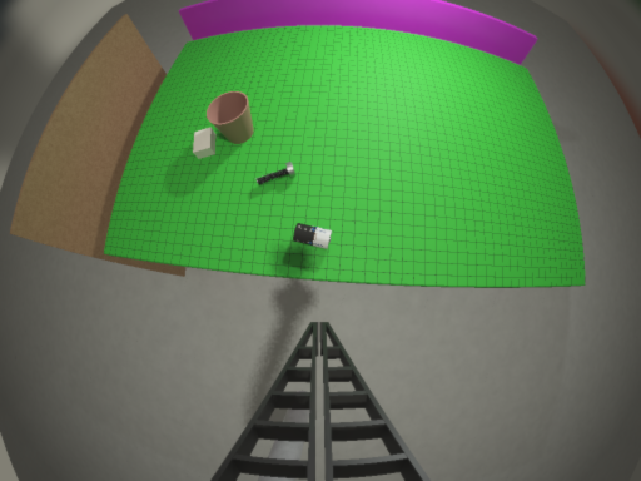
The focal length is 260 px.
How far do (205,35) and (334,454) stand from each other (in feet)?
6.128

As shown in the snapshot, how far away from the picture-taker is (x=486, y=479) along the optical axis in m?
0.826

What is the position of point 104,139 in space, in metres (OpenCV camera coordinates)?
(-0.683, -0.319, 0.572)

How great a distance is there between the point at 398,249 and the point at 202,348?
3.555 ft

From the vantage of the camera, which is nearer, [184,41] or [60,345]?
[60,345]

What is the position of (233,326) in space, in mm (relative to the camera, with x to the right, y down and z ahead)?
(-404, 398, 1110)

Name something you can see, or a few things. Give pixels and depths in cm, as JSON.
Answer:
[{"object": "block", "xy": [204, 143], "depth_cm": 49.0}, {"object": "battery", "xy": [312, 236], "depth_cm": 43.2}, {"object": "cup", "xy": [228, 112], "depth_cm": 48.8}, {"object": "bolt", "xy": [277, 174], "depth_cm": 47.3}]

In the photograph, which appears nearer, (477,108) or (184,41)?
(477,108)

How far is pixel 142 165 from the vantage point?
524mm

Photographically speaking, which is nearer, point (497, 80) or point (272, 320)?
point (497, 80)

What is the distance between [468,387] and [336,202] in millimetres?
1182

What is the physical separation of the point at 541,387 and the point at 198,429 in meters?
1.928

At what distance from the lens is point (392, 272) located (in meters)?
0.445

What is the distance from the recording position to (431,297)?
1101 mm

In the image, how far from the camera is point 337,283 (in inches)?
44.72

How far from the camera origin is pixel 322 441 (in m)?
0.969

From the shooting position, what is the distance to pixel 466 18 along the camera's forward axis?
0.515m

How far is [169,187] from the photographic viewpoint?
19.85 inches
